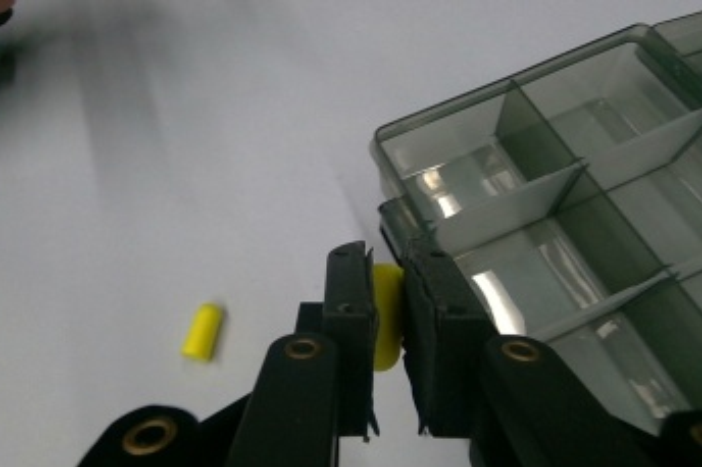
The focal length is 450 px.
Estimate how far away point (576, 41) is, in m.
0.243
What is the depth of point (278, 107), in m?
0.250
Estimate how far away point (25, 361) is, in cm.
20.5
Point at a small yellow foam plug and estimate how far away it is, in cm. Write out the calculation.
Pixel: (198, 349)
Opposite edges: (195, 357), (212, 304)
Size in the image = sqrt((212 - 195)^2 + (357 - 304)^2) = 56 px
Physical size: about 2.3 cm
Distance = focal length * physical size / size in the image = 450 * 2.3 / 56 = 18.5 cm
